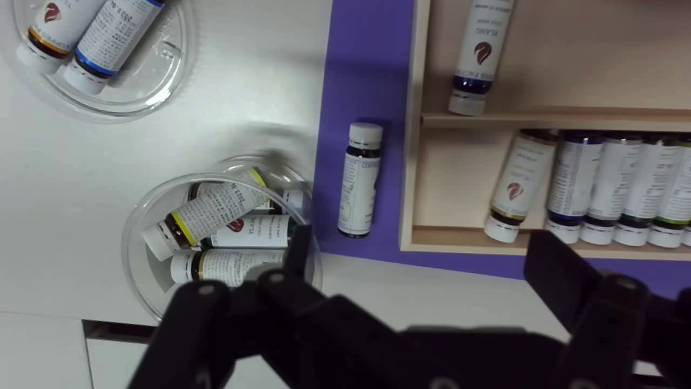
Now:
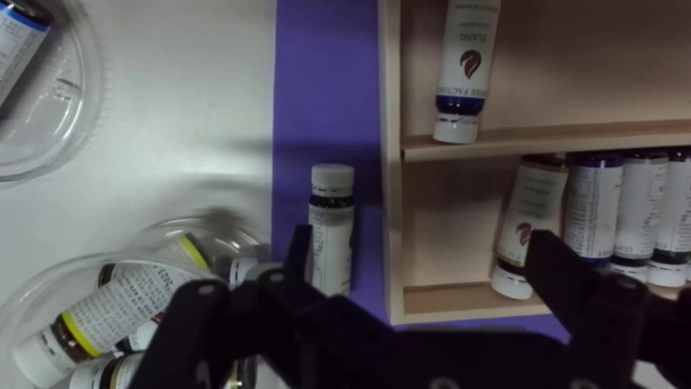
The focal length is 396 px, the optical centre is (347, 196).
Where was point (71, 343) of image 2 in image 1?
[178, 233]
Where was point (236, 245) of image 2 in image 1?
[287, 179]
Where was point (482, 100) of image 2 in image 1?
[490, 82]
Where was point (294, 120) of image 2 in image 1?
[339, 86]
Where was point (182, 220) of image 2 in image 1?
[248, 157]
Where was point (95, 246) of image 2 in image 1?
[183, 171]
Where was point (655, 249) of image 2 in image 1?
[622, 214]
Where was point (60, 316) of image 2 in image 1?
[170, 214]
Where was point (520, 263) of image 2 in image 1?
[508, 214]
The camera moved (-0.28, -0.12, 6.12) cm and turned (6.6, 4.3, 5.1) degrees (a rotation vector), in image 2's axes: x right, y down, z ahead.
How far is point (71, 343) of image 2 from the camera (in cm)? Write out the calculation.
Match in image 1: (178, 233)
Lens distortion: small
With the camera's turn undone = (178, 233) rotated by (-6.6, -4.3, -5.1) degrees = (144, 299)
Disparity in x = 144 − 71 = 73 px
Pixels from centre = 144 − 347 = -203 px
Depth = (focal length × move right − pixels from centre × move ahead) ÷ disparity = (396 × (-0.28) − (-203) × 6.12) ÷ 73 = (-110.88 − (-1242.36)) ÷ 73 = 1131.48 ÷ 73 = 15.5 cm
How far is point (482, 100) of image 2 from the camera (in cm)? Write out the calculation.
Match in image 1: (490, 82)
Lens distortion: small
With the camera's turn undone = (490, 82) rotated by (-6.6, -4.3, -5.1) degrees = (446, 122)
Disparity in x = 446 − 482 = -36 px
Pixels from centre = 446 − 347 = 99 px
Depth = (focal length × move right − pixels from centre × move ahead) ÷ disparity = (396 × (-0.28) − 99 × 6.12) ÷ (-36) = (-110.88 − 605.88) ÷ (-36) = -716.76 ÷ (-36) = 19.9 cm
